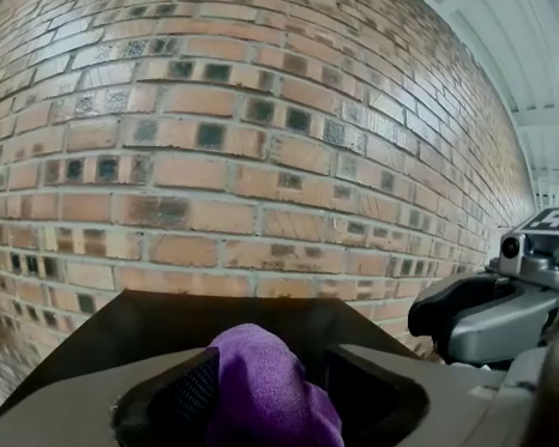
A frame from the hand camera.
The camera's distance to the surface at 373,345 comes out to 18.2 cm.
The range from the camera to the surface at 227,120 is 27.4 cm.
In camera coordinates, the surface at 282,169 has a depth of 30.5 cm.
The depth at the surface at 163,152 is 24.9 cm.
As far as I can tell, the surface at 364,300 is 37.7 cm from the camera.
